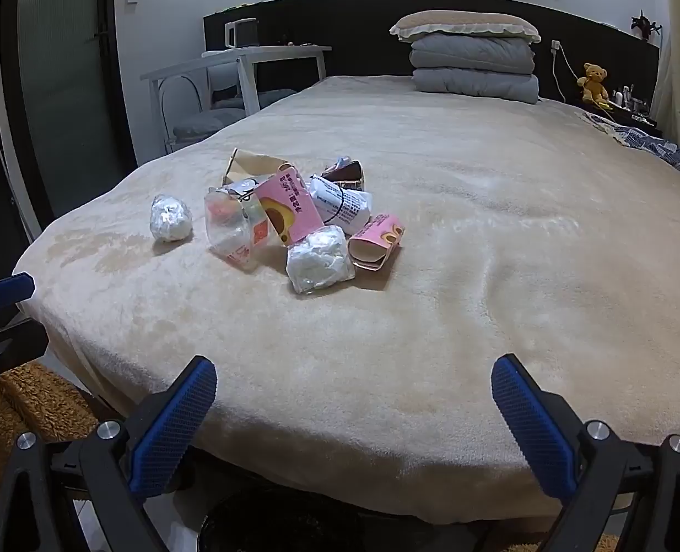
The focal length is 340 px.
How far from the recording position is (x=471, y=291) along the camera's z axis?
0.873ft

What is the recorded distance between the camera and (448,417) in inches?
7.72

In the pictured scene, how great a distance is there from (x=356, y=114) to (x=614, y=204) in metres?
0.653

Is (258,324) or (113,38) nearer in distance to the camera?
(258,324)

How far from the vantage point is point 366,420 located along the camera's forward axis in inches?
8.05

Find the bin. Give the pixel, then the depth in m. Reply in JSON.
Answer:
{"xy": [280, 548], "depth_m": 0.430}

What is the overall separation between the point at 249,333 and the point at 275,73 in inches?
83.23

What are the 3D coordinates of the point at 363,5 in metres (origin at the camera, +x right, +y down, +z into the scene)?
(0.126, -1.573, 1.500)

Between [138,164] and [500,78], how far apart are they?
1.904m

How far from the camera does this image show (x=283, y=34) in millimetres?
1719

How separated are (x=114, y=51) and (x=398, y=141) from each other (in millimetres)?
1669

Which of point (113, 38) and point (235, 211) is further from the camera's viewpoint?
point (113, 38)

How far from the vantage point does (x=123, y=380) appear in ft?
0.837

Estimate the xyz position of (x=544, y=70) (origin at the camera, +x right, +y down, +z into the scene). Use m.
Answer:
(1.165, -1.179, 1.412)

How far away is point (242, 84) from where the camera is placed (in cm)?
107.4

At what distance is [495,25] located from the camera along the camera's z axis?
1.070 metres

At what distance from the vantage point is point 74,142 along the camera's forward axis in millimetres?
1152

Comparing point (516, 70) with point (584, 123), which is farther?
point (516, 70)

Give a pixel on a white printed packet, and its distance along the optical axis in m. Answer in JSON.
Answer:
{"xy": [347, 203], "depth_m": 0.317}
